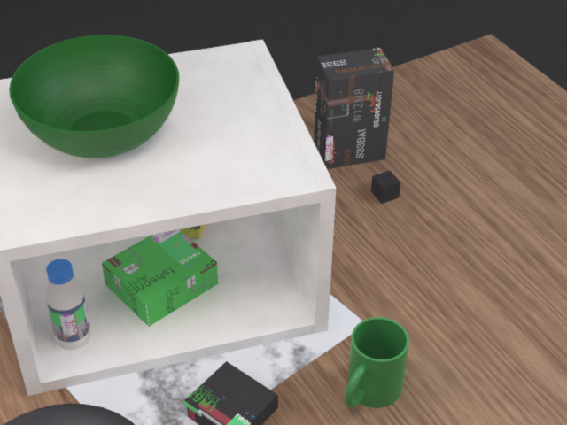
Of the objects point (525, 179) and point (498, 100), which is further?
point (498, 100)

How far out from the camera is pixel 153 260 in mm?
1288

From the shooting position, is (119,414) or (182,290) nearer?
(119,414)

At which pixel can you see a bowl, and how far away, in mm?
(96,94), 1220 mm

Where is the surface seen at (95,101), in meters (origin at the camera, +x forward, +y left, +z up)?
(1.218, 0.231, 0.137)

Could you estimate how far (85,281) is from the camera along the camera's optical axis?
1.320 metres

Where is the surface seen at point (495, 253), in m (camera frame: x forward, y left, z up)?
(1.390, -0.297, -0.058)

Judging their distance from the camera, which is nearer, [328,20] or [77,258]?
[77,258]

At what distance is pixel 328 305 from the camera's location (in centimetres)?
125.0

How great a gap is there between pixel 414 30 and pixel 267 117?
222.2 cm

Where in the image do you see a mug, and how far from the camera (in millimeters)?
(374, 374), 1152 millimeters

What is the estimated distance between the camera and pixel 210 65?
1.292 meters

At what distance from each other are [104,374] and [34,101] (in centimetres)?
34.3

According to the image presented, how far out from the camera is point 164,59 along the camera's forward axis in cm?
118.0

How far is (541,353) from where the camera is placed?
1.259 m

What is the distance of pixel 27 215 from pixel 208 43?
7.388 ft

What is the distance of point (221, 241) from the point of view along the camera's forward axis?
4.519 feet

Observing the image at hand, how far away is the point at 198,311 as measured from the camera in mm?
1282

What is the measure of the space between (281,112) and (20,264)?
381 mm
